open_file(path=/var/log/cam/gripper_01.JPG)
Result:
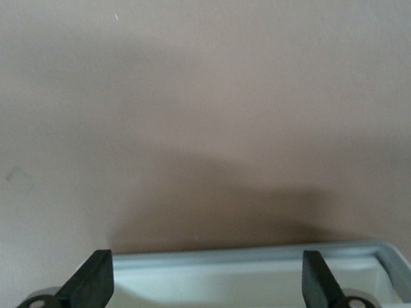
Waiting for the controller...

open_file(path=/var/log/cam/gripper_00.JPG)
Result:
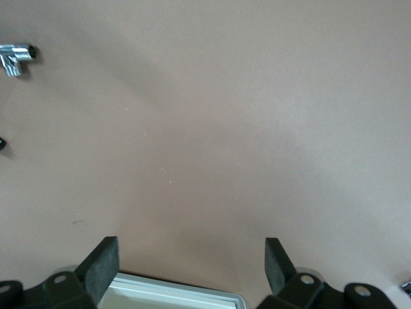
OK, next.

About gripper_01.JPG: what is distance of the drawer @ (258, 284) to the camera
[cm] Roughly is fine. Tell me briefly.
I'd say 29 cm.
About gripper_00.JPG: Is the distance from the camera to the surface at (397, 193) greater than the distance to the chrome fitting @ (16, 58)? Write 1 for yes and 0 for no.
1
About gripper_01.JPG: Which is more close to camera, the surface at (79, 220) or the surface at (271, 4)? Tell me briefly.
The surface at (271, 4).
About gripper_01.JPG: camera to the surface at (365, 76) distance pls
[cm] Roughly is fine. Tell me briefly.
That's 24 cm.
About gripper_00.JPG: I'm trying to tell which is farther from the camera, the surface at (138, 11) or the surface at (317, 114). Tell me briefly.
I think the surface at (317, 114).
